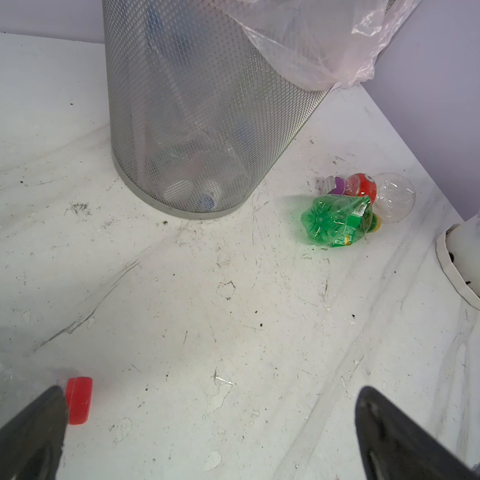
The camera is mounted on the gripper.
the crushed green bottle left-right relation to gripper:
Right.
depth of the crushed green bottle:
0.37 metres.
